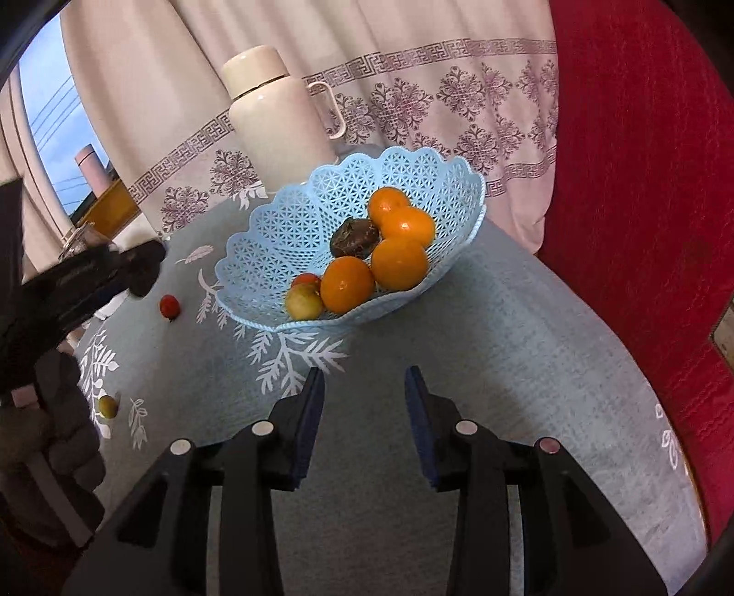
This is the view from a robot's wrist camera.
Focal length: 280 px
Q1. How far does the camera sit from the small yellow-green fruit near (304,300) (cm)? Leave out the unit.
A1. 17.9

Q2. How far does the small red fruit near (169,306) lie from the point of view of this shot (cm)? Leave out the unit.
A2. 27.9

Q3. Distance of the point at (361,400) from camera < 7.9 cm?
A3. No

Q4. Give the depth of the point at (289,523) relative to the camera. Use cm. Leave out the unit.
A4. 10.8

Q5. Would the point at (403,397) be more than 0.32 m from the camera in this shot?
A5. No

